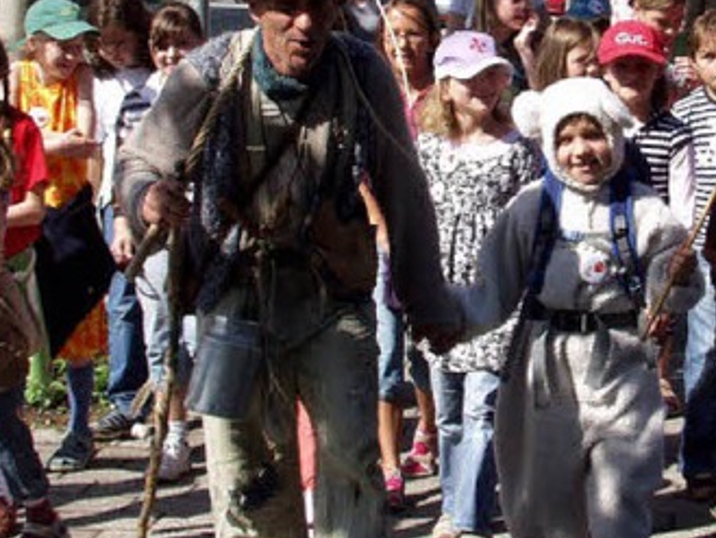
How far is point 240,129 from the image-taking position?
5.07 m

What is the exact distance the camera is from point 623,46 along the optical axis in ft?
22.7

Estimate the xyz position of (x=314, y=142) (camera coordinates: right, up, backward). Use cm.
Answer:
(-11, 31, -506)

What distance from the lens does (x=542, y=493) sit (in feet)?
18.9

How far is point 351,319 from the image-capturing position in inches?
205

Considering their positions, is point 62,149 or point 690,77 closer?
point 62,149

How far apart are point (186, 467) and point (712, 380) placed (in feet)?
6.47

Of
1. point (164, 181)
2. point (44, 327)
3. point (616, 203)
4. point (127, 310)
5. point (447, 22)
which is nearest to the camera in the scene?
point (164, 181)

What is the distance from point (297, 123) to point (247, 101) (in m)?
0.13

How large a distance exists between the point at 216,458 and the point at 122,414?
3108mm

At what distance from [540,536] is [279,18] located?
1722 mm

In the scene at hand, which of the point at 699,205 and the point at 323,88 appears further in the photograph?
the point at 699,205

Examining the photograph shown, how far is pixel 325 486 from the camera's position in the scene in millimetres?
5252

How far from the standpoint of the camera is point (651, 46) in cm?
693

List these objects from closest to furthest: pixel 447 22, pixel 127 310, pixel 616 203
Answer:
pixel 616 203
pixel 127 310
pixel 447 22

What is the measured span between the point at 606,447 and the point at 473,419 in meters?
0.93

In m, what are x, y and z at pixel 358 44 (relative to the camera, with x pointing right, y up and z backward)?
(0.00, 0.56, -5.22)

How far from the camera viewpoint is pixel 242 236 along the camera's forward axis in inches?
202

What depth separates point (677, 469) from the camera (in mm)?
7891

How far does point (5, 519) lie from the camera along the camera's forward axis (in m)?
6.87

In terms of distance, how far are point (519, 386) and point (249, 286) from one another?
105 centimetres

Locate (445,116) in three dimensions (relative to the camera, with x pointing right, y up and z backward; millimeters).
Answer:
(277, 485, -6604)

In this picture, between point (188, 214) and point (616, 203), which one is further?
point (616, 203)
